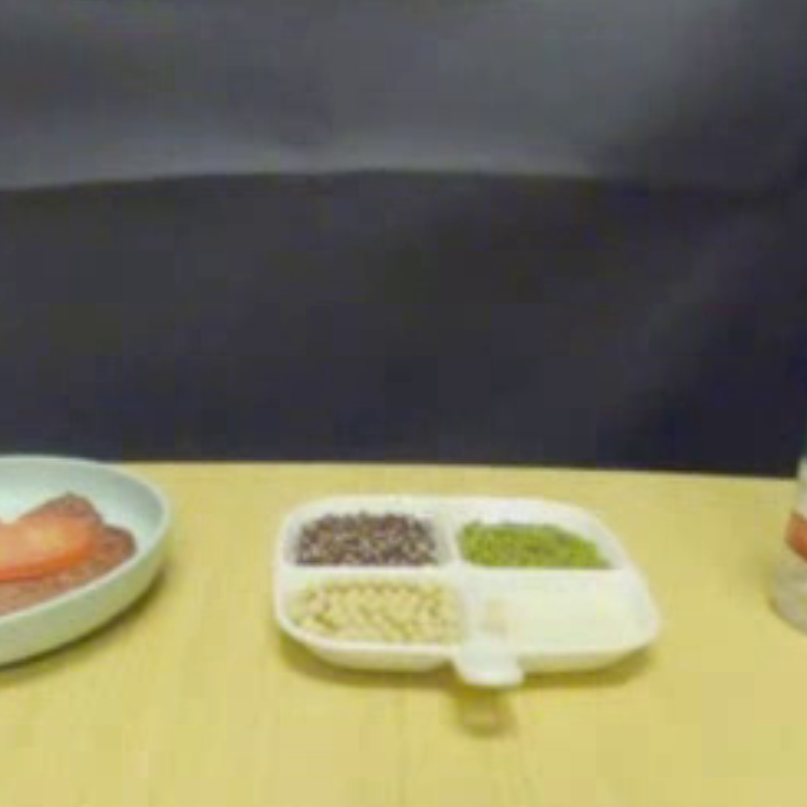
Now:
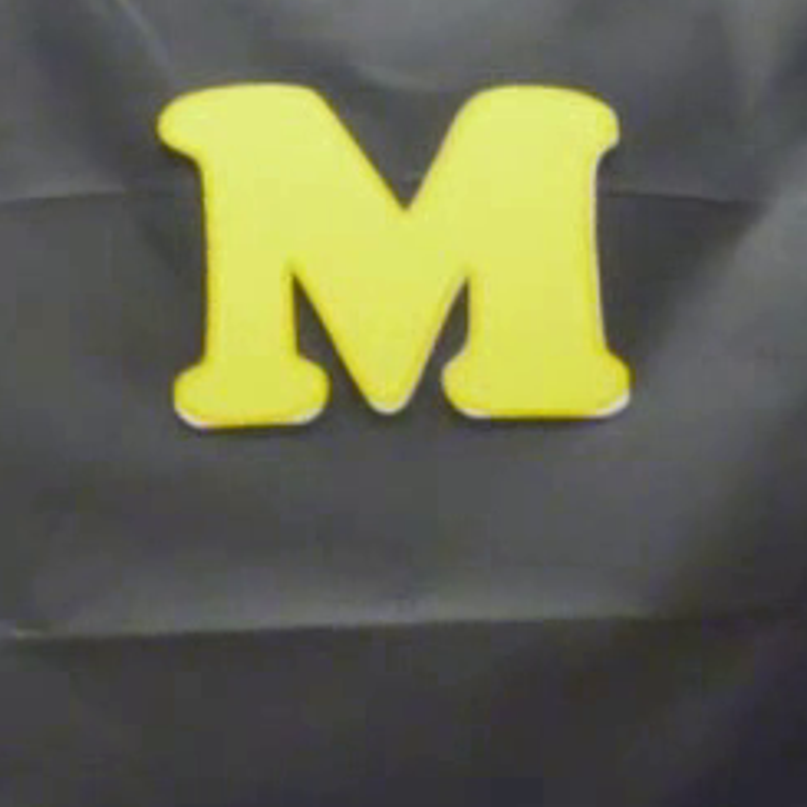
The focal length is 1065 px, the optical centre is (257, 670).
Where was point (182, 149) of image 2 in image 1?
out of view
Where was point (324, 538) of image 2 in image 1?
[220, 93]
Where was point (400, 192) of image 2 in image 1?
out of view
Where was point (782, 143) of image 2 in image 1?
out of view
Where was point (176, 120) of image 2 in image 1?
out of view
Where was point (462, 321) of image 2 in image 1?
out of view
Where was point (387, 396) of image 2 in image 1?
out of view
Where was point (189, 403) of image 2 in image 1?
out of view
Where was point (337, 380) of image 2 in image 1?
out of view
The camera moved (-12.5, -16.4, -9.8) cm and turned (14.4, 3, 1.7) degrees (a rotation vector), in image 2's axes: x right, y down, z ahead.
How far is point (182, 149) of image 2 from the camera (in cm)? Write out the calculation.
In image 1: out of view, so can't triangulate
Estimated depth ≈ 72.4 cm
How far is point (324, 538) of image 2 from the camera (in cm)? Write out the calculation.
In image 1: (220, 93)
Lens distortion: too large to triangulate
Estimated depth ≈ 80.2 cm
